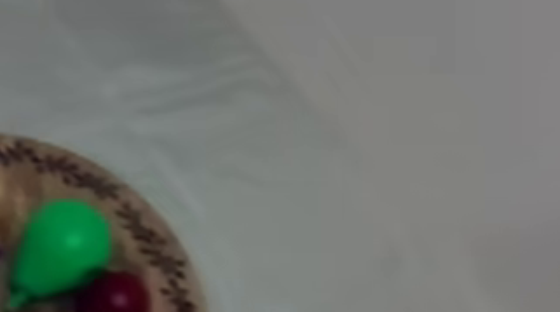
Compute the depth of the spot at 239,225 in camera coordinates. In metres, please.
~0.569 m.
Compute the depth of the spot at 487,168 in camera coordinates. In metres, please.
~0.617 m.
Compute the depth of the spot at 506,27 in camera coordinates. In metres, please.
~0.580 m.
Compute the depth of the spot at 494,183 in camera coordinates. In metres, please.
~0.615 m.
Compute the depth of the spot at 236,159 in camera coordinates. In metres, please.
~0.611 m.
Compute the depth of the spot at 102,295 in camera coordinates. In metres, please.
~0.444 m.
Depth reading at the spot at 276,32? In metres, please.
~0.727 m.
